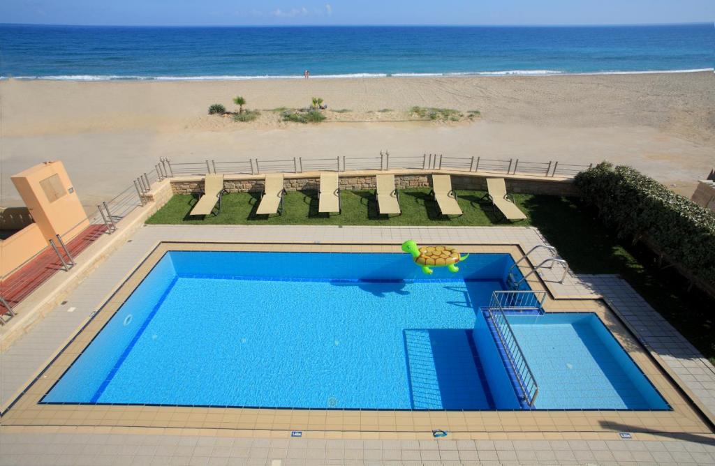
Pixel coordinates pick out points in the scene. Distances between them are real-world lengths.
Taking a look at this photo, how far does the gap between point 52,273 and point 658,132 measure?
28793 millimetres

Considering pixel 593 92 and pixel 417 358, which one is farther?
pixel 593 92

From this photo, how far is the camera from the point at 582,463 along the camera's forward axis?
5.21 meters

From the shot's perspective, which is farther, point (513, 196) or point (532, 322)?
point (513, 196)

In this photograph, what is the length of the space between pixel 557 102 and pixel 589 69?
2994 centimetres

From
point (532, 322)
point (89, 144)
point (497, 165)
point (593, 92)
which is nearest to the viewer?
point (532, 322)

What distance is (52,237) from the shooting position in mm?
9445

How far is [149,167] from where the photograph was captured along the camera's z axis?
1619 cm

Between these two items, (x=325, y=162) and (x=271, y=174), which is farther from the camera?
(x=325, y=162)

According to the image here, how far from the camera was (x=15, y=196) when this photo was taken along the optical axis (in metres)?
14.0

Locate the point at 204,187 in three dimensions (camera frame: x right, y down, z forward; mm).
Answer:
(-6025, -1798, 13547)

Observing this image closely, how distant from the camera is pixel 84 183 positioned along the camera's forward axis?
14.7 metres

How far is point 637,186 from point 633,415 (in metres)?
6.88

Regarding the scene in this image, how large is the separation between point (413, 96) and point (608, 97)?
54.1 ft

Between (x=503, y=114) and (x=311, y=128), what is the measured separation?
45.0 feet

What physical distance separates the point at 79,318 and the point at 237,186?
718 cm

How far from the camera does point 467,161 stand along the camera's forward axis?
1645 centimetres

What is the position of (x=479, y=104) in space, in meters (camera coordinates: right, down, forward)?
(9.66, -10.22, 27.33)

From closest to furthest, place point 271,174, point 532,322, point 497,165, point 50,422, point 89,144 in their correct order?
point 50,422, point 532,322, point 271,174, point 497,165, point 89,144

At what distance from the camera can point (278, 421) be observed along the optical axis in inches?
226

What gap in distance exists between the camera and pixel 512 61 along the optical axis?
5703 centimetres

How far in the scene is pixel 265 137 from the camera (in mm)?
20000

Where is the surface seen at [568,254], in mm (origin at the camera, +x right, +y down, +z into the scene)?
(6163, 621, 10055)
